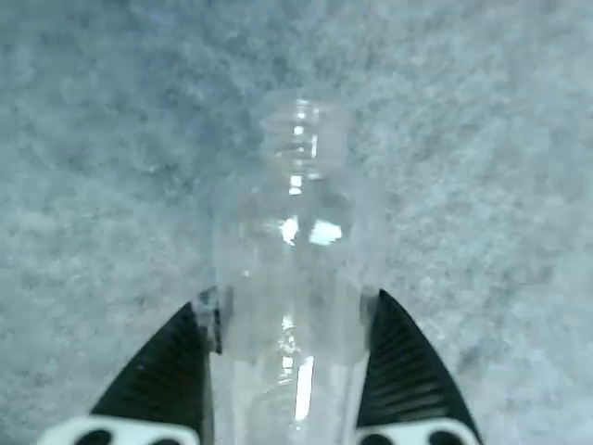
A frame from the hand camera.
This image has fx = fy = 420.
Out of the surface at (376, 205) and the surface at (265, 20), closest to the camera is the surface at (265, 20).
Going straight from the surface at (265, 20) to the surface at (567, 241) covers 11.6cm.
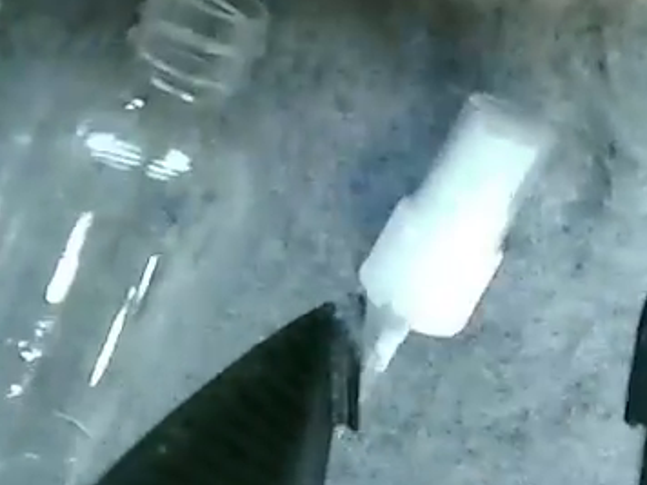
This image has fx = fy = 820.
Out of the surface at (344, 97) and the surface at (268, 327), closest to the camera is the surface at (344, 97).
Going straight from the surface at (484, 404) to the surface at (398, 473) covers 2.7cm.
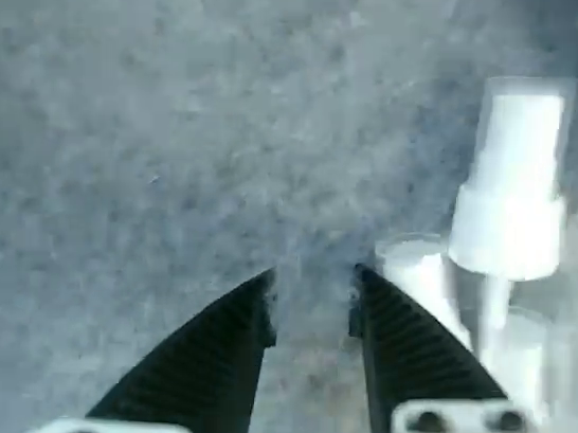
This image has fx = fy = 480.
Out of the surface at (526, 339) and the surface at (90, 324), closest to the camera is the surface at (526, 339).
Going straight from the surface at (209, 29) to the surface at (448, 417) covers 8.7cm.
